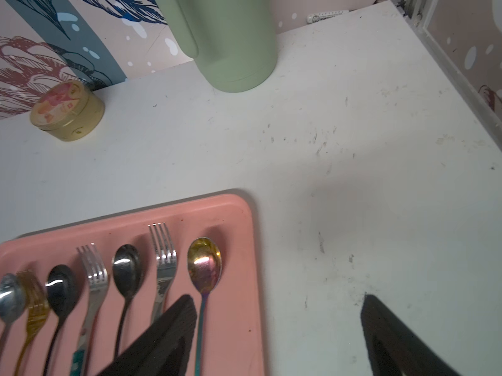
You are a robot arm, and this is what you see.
Q1. Could you work out how far sideways the hand has to go to line up with the silver fork at (93, 265)?
A1. left 9.0 in

Q2. How far is the black spoon at (62, 287) from the end effector fingertips?
A2. 11.4 in

Q3. Quick sanity check: is the pink tray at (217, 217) closer than 20 in to the end effector tips?
A3. yes

